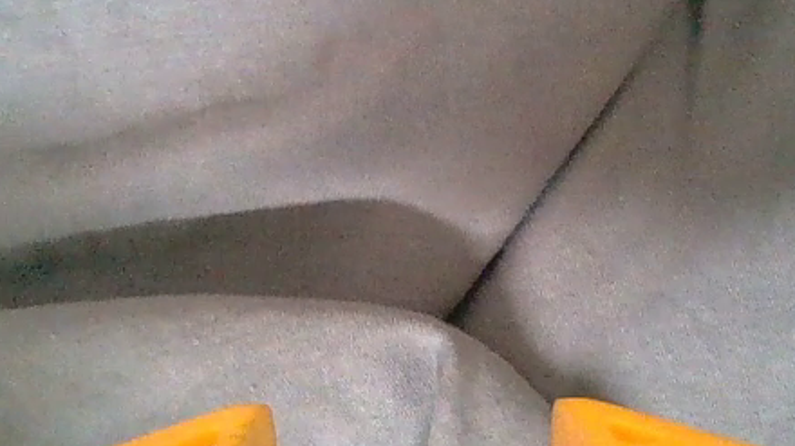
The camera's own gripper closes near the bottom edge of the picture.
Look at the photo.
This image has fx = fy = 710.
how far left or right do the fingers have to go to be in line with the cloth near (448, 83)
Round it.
1 centimeter right
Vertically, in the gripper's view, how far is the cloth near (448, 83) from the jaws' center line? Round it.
2 centimeters up
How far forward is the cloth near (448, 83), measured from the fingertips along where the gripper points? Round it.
9 centimeters
